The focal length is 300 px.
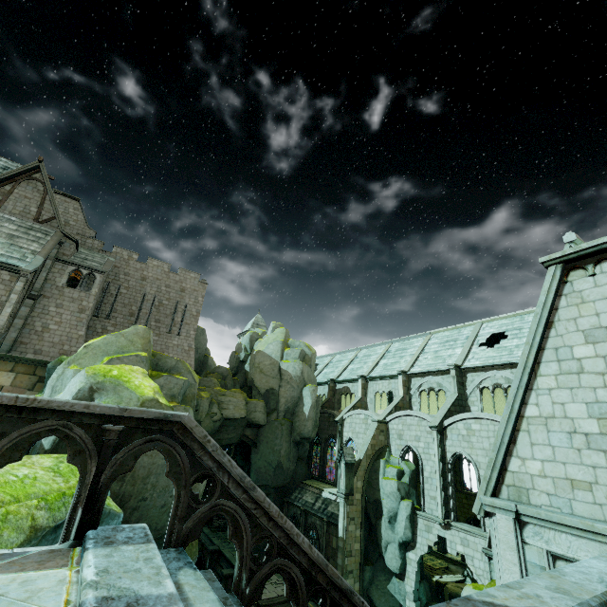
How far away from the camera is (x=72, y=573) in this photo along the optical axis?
7.76 ft

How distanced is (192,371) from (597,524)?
22.1 metres

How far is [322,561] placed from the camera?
156 inches

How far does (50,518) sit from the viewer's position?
4.93 m

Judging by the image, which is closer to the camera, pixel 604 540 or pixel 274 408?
pixel 604 540

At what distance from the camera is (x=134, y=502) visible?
9891 mm

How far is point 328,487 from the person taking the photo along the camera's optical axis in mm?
29781

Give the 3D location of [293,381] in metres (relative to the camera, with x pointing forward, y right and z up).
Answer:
(33.91, -1.11, -8.74)

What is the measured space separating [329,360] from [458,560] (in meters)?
28.1

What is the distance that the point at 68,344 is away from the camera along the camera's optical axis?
24.0 meters

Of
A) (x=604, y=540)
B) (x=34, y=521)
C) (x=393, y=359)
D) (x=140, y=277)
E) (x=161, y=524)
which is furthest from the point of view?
(x=393, y=359)

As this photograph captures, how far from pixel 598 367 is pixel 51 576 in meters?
9.79

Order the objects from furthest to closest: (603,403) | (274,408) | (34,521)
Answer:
(274,408)
(603,403)
(34,521)

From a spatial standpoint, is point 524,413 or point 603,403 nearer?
point 603,403

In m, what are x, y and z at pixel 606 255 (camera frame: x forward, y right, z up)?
(7.34, 7.32, 1.16)

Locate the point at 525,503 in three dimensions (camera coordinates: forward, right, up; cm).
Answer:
(729, 534, -479)

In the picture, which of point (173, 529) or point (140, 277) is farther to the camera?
point (140, 277)

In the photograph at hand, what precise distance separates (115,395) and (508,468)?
12568 mm

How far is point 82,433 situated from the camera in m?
3.08

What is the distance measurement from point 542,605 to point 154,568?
3.11 meters

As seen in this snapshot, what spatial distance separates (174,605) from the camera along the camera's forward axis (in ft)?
6.30

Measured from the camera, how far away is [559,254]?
7.92 meters

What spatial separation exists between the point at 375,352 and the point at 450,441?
19.2 m
